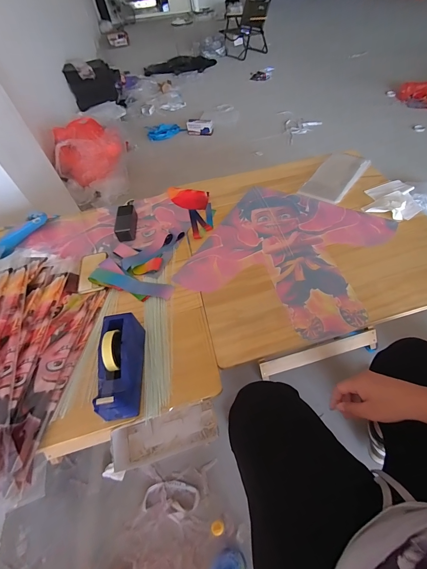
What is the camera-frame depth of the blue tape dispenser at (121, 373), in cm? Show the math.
Edges: (124, 313), (115, 421)
True size across the view ≈ 23.5 cm
Size in pixels = √((124 − 115)² + (421 − 313)²) = 108 px
Focal length ≈ 290 px
Depth = focal length × true size / size in pixels = 290 × 23.5 / 108 = 63.1 cm
